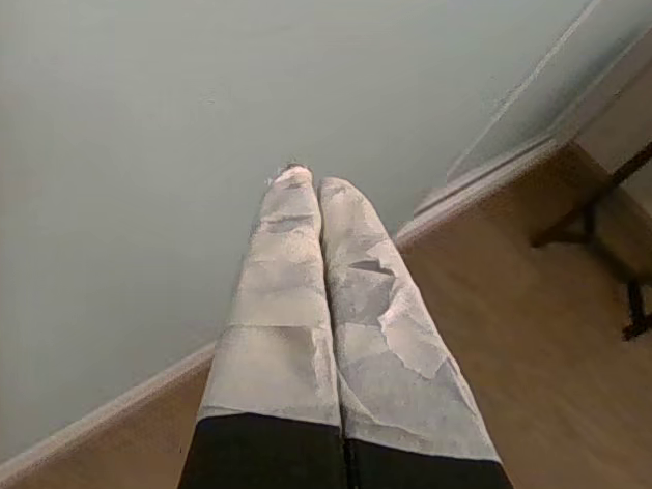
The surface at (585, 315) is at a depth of 170.5 centimeters.
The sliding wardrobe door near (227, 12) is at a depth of 47.7 centimeters.
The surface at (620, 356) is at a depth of 166.6 centimeters.
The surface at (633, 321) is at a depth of 172.0 centimeters.
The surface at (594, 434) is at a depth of 149.1 centimeters.
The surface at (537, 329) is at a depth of 161.2 centimeters.
